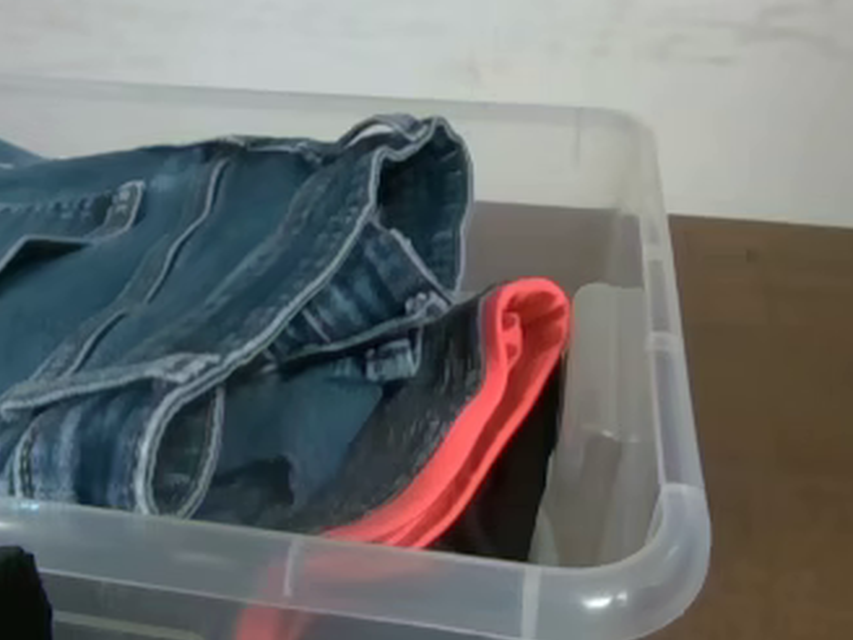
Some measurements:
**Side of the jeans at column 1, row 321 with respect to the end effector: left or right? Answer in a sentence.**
I'm going with left.

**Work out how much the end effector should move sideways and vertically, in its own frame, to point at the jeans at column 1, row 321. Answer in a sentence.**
Shift 5.4 inches to the left and 1.8 inches down.

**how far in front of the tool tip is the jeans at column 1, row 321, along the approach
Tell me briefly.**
About 6.2 inches, forward only.

